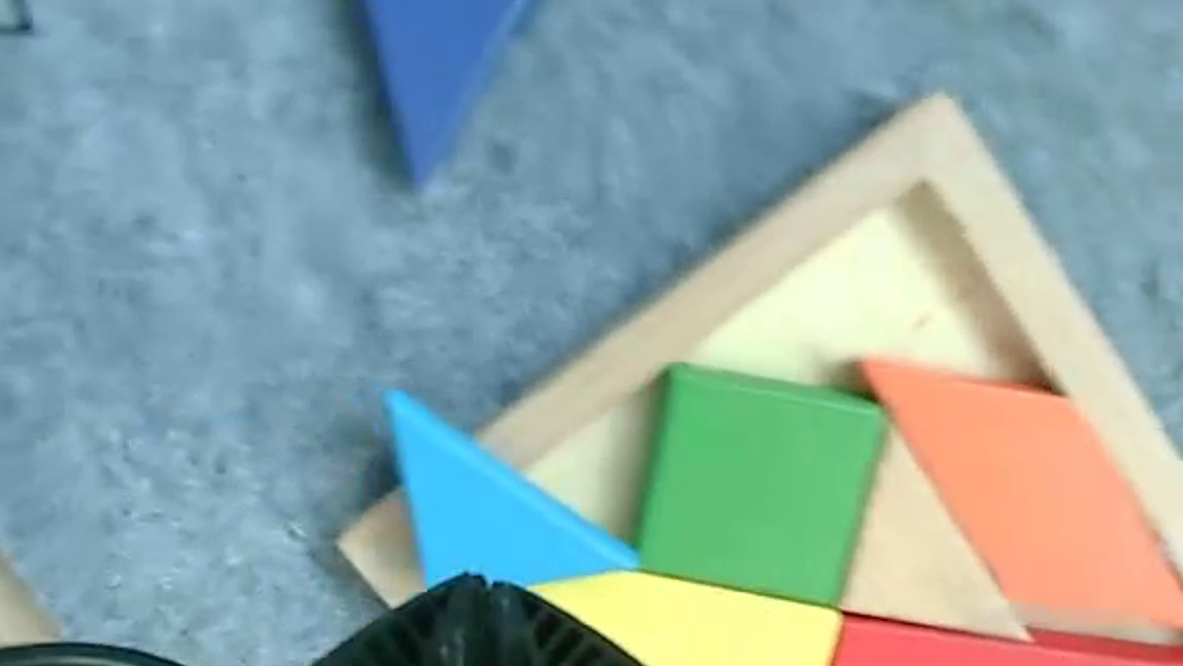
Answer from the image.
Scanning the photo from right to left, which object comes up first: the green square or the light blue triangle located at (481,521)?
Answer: The green square
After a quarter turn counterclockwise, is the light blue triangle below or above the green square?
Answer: Below
